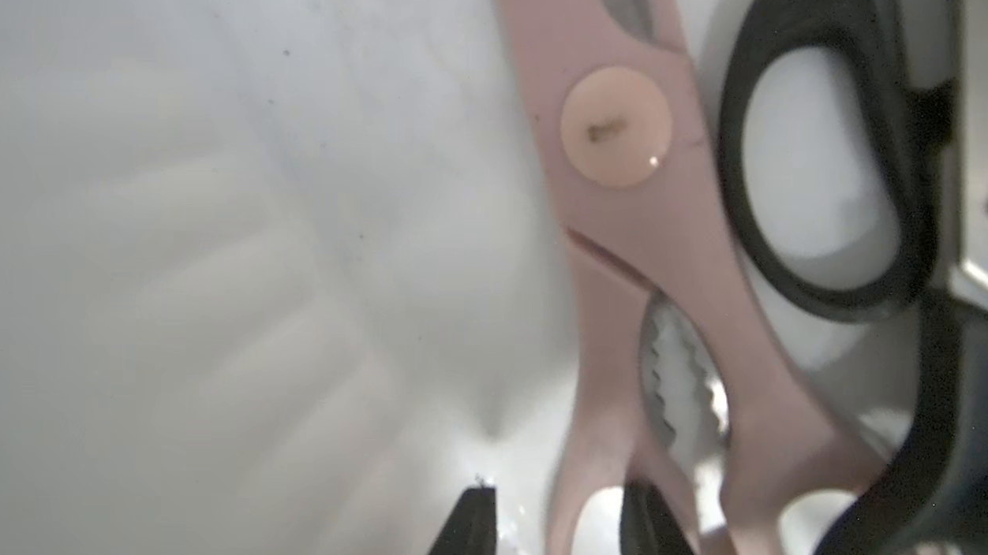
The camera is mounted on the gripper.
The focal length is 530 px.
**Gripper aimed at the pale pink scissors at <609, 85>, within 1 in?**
no

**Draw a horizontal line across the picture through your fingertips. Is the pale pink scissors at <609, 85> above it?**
yes

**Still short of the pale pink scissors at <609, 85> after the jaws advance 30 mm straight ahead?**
no

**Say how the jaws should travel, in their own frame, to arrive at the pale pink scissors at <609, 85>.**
right by 0.3 in; up by 2.7 in; forward by 0.6 in

